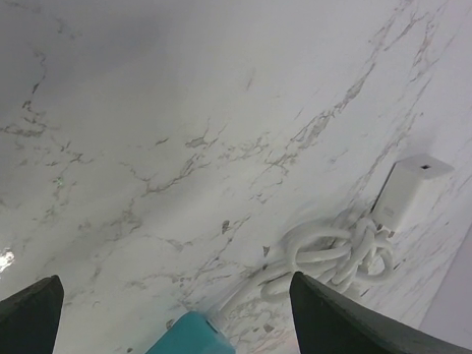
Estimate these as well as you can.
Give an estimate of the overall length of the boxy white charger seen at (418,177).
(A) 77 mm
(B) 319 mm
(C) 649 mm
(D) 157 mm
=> A
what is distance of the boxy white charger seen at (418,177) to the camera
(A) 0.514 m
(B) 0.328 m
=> B
